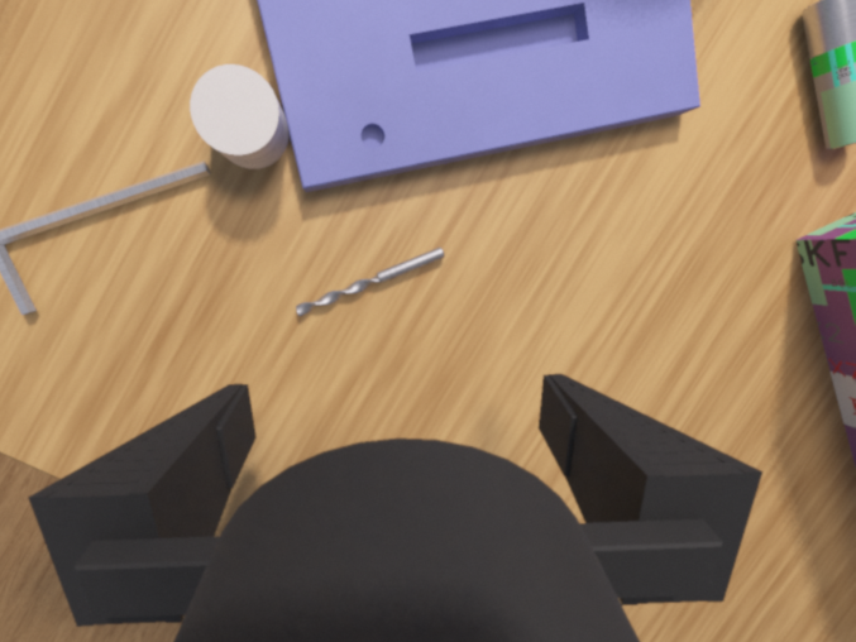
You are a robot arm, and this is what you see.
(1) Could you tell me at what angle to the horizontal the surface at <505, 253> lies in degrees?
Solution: 0 deg
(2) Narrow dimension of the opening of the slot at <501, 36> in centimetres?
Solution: 1.1 cm
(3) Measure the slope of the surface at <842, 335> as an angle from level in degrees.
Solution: 90 deg
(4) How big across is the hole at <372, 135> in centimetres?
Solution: 0.8 cm
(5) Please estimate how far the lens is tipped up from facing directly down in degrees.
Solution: 13 deg
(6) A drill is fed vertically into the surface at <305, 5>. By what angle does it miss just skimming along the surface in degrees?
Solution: 90 deg
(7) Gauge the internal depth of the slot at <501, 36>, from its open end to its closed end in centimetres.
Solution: 0.7 cm
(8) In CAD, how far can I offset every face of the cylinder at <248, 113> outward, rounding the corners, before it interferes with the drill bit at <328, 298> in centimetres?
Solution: 4.6 cm
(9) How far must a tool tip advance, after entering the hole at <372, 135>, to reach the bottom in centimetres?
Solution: 0.4 cm
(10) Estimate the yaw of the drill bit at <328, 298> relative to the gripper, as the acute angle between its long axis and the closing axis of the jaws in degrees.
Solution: 20 deg
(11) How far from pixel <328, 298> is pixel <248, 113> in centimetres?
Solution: 6.1 cm
